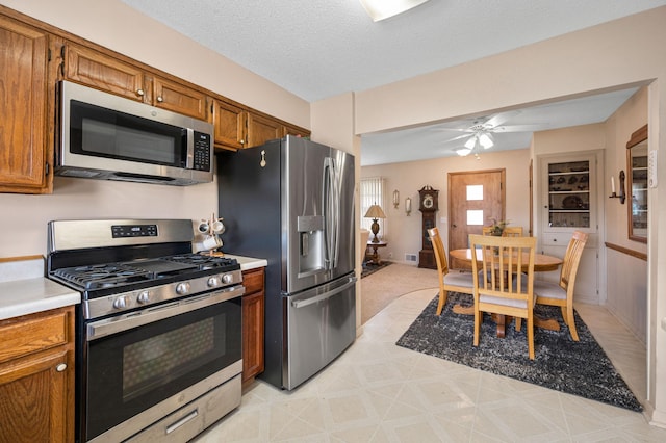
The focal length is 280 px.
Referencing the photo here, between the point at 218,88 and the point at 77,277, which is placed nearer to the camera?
the point at 77,277

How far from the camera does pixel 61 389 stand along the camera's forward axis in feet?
3.70

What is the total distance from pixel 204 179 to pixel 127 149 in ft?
1.48

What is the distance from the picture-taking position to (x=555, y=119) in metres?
3.41

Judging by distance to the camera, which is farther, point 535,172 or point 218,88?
point 535,172

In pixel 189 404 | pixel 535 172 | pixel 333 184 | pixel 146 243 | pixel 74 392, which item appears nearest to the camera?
pixel 74 392

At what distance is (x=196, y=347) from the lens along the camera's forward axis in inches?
60.3

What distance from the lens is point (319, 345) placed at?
7.02ft

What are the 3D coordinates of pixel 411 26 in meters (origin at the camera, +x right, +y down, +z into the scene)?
(0.50, -1.24, 1.81)

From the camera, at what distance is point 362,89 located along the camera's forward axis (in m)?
2.71

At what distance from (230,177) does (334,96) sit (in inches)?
54.1

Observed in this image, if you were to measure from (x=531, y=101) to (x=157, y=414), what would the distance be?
9.54 feet

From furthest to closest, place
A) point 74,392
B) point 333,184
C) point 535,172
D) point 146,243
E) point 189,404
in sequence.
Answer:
point 535,172 → point 333,184 → point 146,243 → point 189,404 → point 74,392

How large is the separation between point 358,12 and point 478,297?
2.45 metres

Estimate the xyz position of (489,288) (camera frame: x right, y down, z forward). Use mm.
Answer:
(1489, 638, 2705)

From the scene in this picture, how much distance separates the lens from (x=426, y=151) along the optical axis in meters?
5.36

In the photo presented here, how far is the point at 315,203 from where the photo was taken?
83.0 inches

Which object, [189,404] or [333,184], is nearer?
[189,404]

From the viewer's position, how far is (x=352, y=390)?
77.5 inches

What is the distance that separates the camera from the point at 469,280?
10.2 ft

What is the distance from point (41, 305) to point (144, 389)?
1.90ft

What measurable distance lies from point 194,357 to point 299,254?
0.84 meters

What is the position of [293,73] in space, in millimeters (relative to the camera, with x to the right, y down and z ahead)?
(-330, -1253, 2404)
